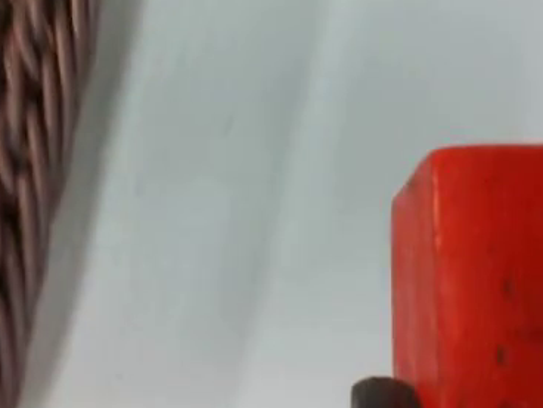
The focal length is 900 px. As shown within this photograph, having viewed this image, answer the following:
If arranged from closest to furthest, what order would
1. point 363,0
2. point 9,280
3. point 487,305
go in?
point 487,305 < point 9,280 < point 363,0

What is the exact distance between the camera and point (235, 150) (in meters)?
0.257

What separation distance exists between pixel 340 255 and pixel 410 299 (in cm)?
13.5

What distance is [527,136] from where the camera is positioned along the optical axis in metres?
0.258

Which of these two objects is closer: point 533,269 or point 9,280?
point 533,269

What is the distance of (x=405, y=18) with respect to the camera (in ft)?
0.866

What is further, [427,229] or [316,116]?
[316,116]

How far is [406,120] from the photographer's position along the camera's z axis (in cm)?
25.8

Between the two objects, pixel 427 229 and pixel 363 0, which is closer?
pixel 427 229

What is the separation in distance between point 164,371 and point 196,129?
0.225 feet

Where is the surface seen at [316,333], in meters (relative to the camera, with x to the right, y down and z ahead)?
(0.012, 0.036, 0.247)

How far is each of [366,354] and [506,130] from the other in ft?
0.247

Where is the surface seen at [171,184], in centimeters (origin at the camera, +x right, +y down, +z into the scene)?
(-2.8, -0.6, 25.4)

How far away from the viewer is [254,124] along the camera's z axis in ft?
0.846

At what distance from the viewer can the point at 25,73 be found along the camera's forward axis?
19.3cm

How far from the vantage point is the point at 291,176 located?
0.837 feet

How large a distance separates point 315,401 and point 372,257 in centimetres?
4.2

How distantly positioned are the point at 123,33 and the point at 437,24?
0.092 metres

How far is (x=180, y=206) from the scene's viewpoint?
253 mm

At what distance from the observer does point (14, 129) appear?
190 millimetres

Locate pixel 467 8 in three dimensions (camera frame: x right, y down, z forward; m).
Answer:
(0.057, -0.057, 0.265)

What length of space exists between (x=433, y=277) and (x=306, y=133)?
164mm

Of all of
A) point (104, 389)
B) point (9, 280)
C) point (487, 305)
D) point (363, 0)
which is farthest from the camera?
point (363, 0)
